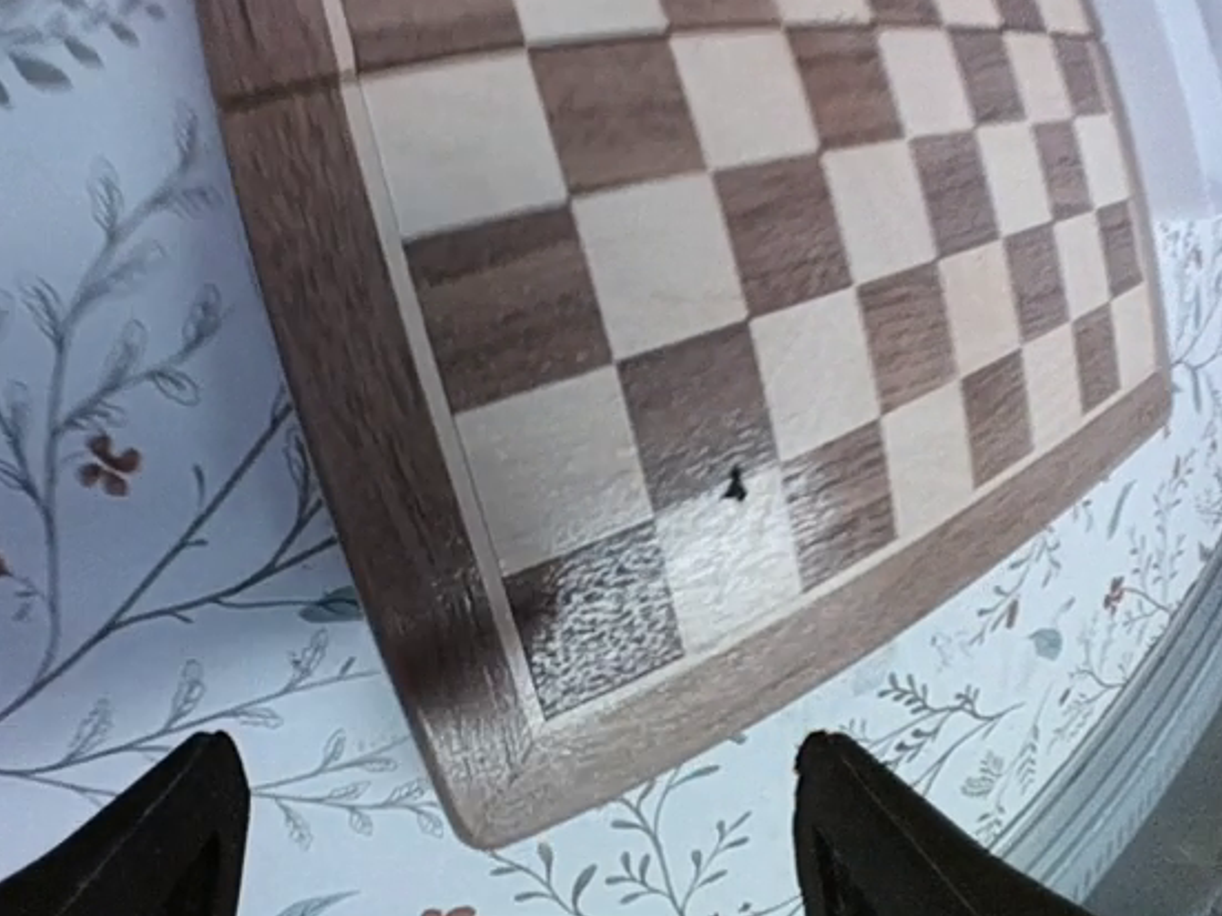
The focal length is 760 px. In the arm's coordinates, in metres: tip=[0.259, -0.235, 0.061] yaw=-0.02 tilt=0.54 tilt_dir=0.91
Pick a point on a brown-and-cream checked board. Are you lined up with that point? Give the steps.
Brown-and-cream checked board: at (697, 229)
Spot straight below the gripper: (454, 691)
Offset right in the picture ≈ 0.047 m
Offset up in the picture ≈ 0.082 m
Picture right, in the arm's axes = (cos(yaw), sin(yaw)) = (cos(-0.02), sin(-0.02)) = (1.000, -0.020)
Picture up, in the arm's axes = (-sin(yaw), cos(yaw)) = (0.020, 1.000)
Move = offset right × picture right + offset up × picture up = 0.047 × (1.000, -0.020) + 0.082 × (0.020, 1.000) = (0.049, 0.081) m
Goal = tip + move = (0.259, -0.235) + (0.049, 0.081) = (0.308, -0.154) m
Distance to move = √(0.049² + 0.081²) = 0.095 m
Lined up (within 0.02 m)? 0.095 ≥ 0.02, so no
